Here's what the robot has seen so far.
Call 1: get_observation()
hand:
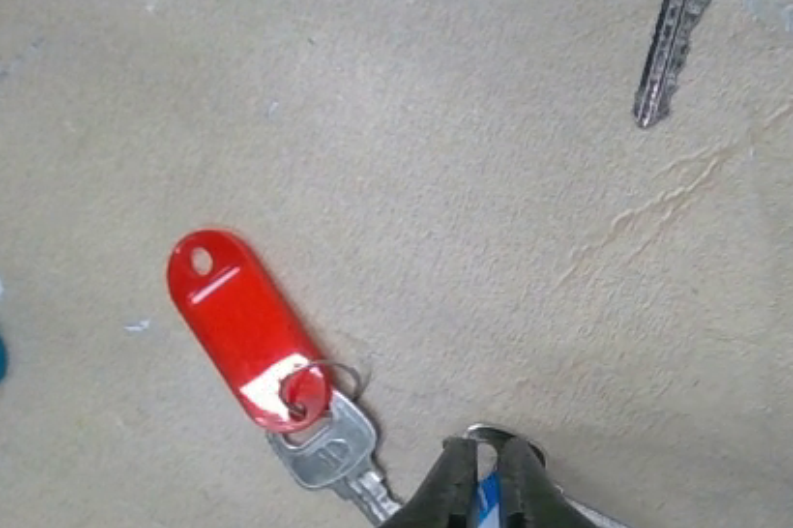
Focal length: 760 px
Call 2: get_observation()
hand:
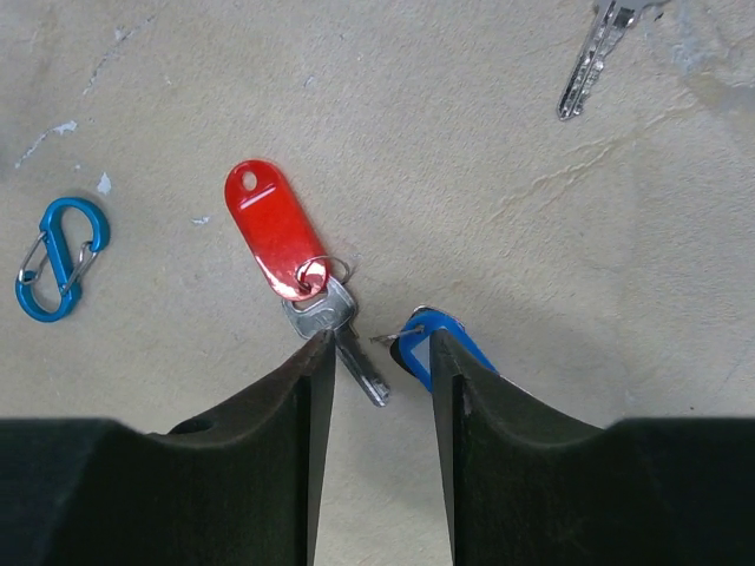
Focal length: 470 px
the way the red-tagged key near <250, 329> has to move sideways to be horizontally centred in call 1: right.
